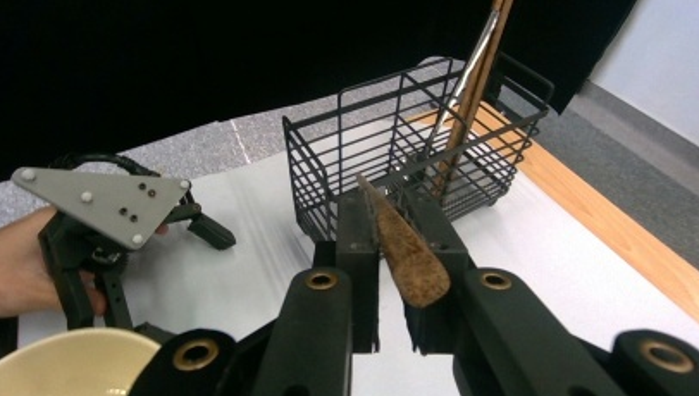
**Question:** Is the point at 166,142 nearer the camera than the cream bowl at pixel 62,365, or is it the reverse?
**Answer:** cream bowl at pixel 62,365

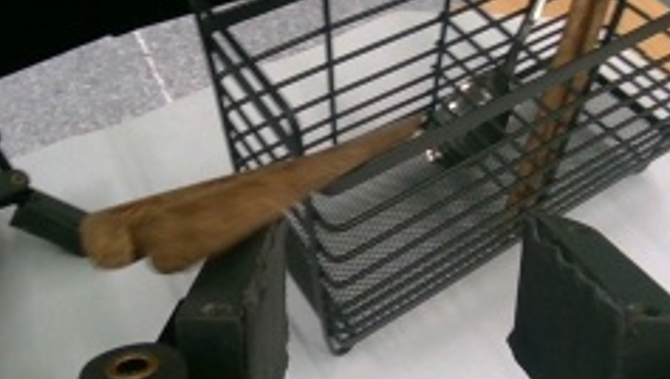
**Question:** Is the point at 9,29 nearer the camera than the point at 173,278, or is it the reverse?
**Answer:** point at 173,278

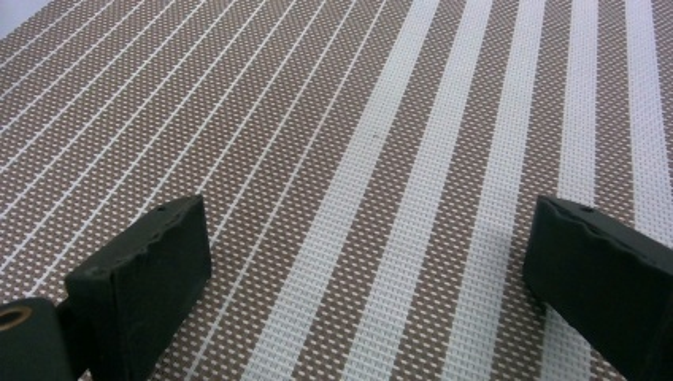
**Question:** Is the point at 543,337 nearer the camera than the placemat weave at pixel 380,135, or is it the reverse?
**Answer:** point at 543,337

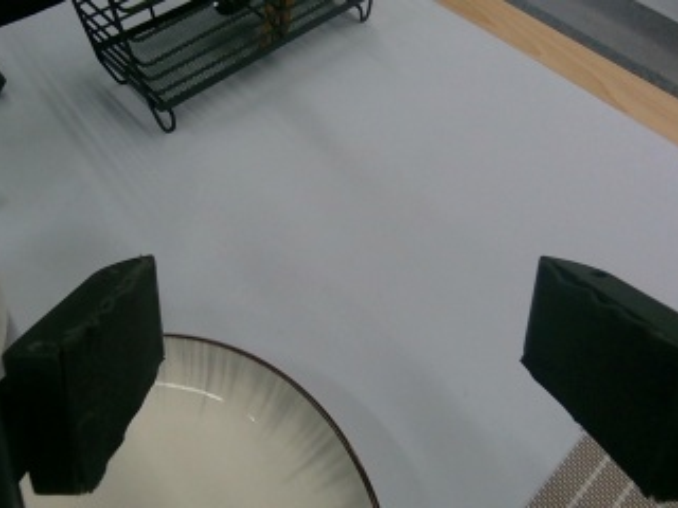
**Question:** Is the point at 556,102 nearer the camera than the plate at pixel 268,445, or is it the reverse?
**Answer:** plate at pixel 268,445

